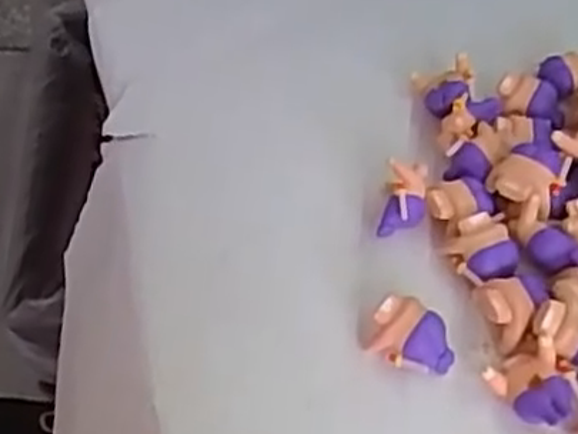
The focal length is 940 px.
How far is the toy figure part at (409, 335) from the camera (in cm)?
33.4
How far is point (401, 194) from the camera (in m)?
0.358
